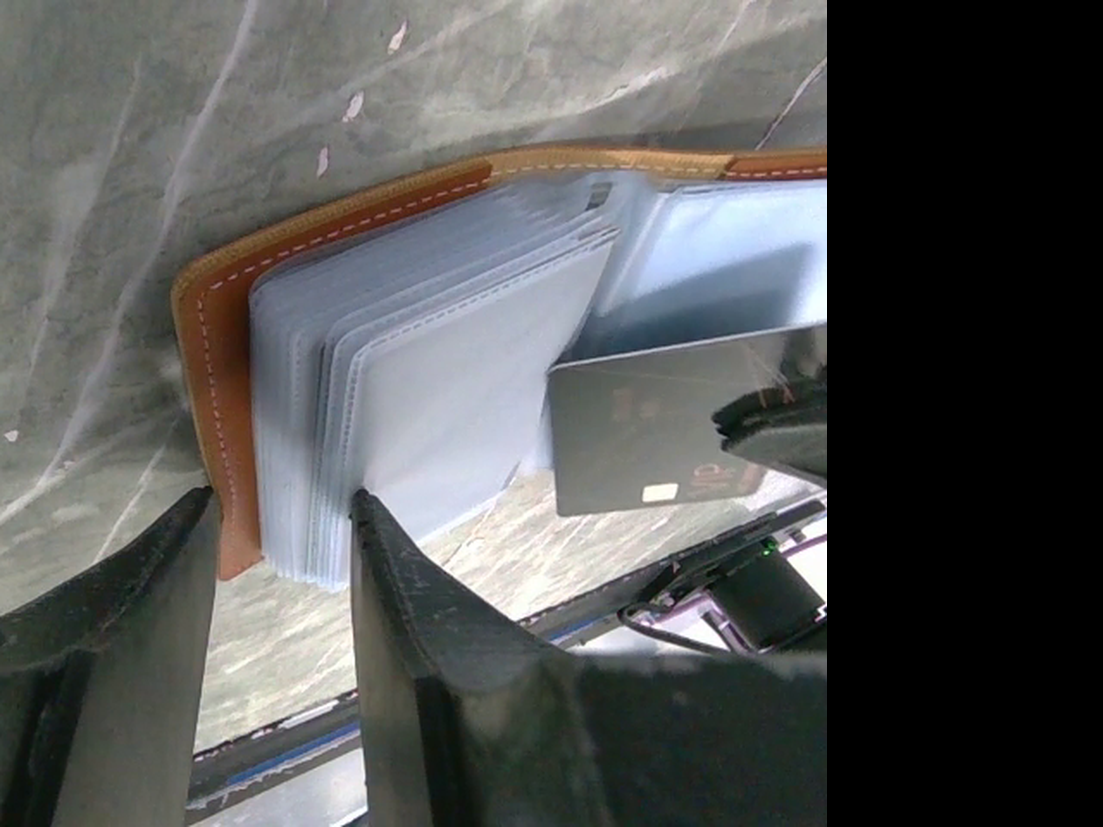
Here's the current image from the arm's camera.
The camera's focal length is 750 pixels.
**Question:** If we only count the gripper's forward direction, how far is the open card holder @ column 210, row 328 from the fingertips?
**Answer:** Roughly 0.6 cm ahead of the tips.

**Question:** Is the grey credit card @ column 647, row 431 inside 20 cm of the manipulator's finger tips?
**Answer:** yep

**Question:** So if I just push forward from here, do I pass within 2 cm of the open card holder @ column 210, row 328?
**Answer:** nope

